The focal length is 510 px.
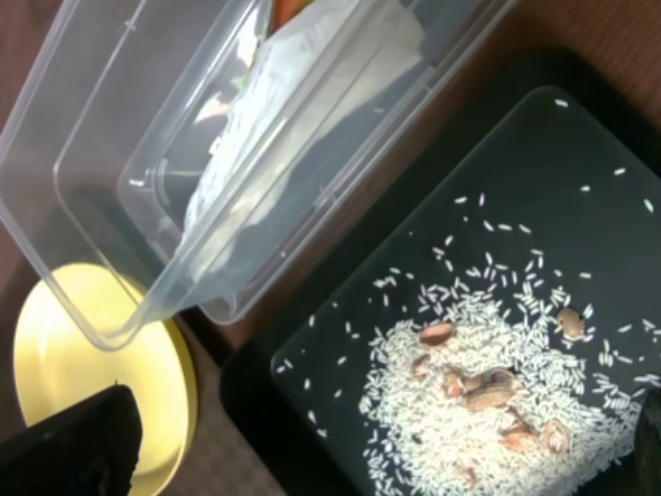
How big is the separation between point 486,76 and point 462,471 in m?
0.217

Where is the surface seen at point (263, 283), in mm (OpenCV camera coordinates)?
(-42, 23, 331)

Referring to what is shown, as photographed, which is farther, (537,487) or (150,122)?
(150,122)

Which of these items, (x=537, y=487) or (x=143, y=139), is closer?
(x=537, y=487)

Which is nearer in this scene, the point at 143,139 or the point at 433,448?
the point at 433,448

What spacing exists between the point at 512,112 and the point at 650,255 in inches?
3.81

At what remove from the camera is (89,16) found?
0.256 metres

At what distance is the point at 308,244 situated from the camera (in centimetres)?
31.6

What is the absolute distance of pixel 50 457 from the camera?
0.075 metres

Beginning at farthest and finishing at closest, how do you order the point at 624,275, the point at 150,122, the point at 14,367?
the point at 14,367, the point at 150,122, the point at 624,275

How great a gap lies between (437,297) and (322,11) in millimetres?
160

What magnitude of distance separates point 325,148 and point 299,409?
16.9 centimetres

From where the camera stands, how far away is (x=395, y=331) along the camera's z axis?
29.1 cm

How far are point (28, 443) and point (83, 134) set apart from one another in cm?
26.8

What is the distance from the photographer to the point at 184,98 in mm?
345

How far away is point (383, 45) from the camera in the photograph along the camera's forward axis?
250mm

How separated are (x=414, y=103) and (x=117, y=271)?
0.646ft

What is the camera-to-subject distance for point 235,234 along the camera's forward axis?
0.314 m

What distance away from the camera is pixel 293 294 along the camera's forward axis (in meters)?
0.324

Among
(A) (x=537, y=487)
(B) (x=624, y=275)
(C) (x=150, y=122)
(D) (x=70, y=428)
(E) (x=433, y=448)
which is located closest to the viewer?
(D) (x=70, y=428)

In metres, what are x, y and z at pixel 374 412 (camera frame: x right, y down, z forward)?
(0.027, 0.100, 0.304)

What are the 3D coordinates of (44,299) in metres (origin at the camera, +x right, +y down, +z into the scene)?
(-0.224, 0.041, 0.420)

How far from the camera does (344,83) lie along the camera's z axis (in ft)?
0.840
